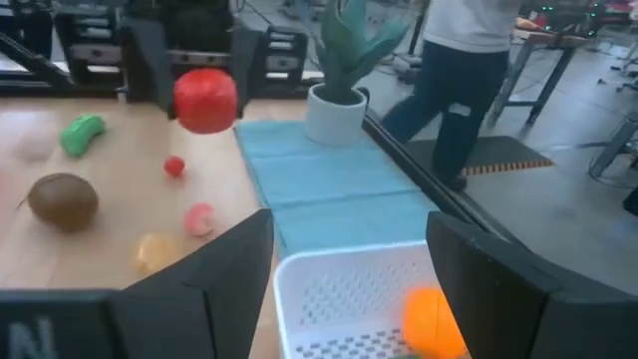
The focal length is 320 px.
**Tell me the distance from the viewpoint to the spot at pixel x=491, y=190. [metres] No need to be exact.**
2.1

**Looking at this photo, what's the depth of the spot at pixel x=256, y=218, in metres? No need to be exact.**
0.1

**Do you think the spot at pixel x=590, y=102 or the spot at pixel x=575, y=199 is closer to the camera?**
spot at pixel x=575, y=199

**Work out how far the spot at pixel x=590, y=102 is from the spot at pixel x=579, y=178. [metres] No need to be exact.**
1.9

**The spot at pixel x=233, y=337 and the spot at pixel x=575, y=199: distance, in metres? No need to be exact.**
2.7

